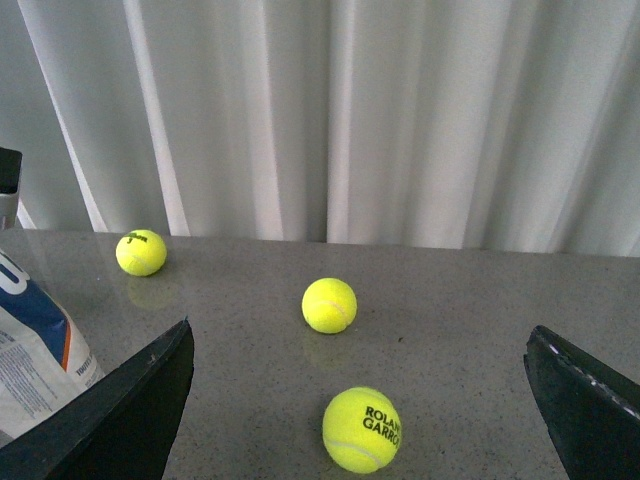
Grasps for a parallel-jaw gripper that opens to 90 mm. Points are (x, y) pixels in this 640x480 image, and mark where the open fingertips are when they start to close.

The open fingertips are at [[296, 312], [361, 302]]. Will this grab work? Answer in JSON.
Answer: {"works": true}

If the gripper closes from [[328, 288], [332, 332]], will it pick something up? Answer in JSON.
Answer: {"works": true}

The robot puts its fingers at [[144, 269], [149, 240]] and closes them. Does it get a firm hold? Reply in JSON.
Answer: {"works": true}

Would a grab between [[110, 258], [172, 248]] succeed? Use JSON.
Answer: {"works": true}

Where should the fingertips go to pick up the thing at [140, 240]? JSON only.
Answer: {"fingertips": [[110, 257], [172, 249]]}

